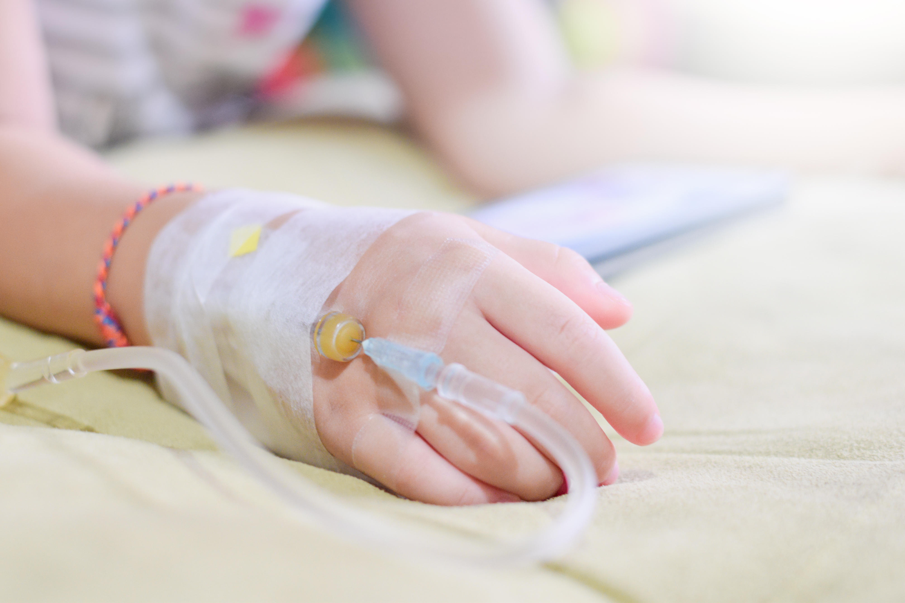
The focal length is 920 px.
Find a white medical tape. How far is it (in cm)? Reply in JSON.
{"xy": [256, 303], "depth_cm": 20.2}
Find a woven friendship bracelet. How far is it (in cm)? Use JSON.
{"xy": [103, 268], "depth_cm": 23.7}
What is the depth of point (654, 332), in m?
0.267
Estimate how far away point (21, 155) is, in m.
0.280
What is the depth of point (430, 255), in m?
0.195
